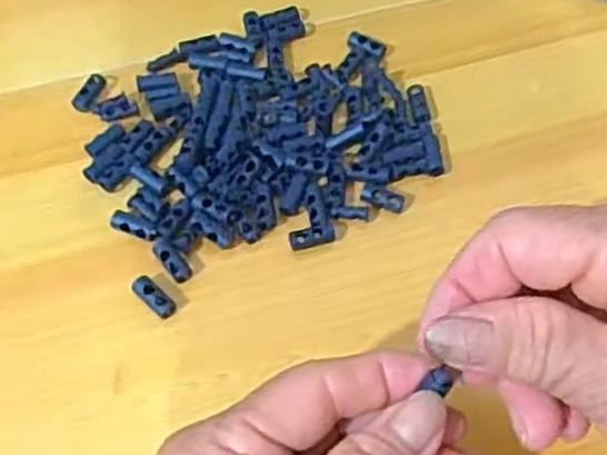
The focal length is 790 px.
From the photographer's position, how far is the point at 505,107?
36.2cm

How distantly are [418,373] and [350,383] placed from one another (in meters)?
0.021

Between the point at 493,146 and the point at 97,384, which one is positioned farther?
the point at 493,146

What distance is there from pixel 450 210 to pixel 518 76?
85 millimetres

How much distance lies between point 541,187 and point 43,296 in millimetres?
210

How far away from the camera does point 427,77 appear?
0.365m

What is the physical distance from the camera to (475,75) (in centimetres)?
36.9

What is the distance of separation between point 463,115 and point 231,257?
125 millimetres

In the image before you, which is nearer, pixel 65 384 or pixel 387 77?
pixel 65 384

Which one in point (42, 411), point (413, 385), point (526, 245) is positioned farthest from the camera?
point (42, 411)

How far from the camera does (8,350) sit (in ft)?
0.968

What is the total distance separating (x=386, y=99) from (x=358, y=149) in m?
0.032

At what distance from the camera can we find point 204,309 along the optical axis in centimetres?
30.1

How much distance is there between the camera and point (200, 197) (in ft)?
1.041

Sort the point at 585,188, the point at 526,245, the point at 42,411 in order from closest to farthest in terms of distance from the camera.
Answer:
the point at 526,245 → the point at 42,411 → the point at 585,188

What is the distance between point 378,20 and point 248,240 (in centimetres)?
13.8

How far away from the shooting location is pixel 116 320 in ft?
0.987

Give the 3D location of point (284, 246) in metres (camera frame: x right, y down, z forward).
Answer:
(-0.008, 0.008, 0.317)

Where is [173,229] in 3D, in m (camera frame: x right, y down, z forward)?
(-0.051, 0.001, 0.313)

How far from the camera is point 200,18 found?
376mm

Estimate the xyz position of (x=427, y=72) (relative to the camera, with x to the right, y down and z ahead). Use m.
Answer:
(0.057, -0.072, 0.367)

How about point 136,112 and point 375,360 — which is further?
point 136,112

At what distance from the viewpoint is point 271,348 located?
0.969 ft
